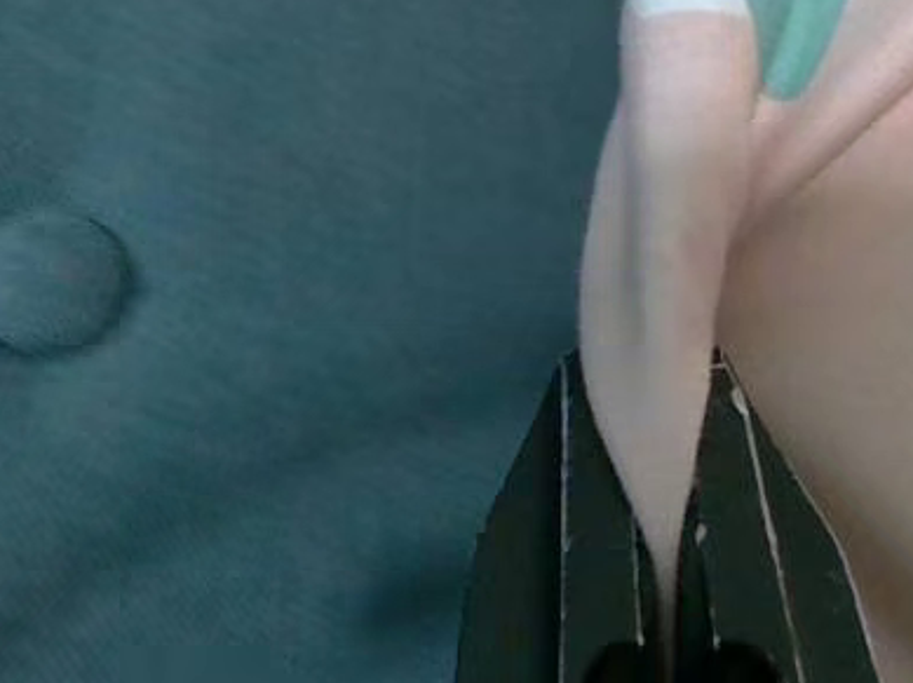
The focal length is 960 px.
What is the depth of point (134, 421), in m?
0.139
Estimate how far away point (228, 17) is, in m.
0.156
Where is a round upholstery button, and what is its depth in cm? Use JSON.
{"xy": [48, 280], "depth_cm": 13.4}
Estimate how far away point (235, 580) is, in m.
0.144
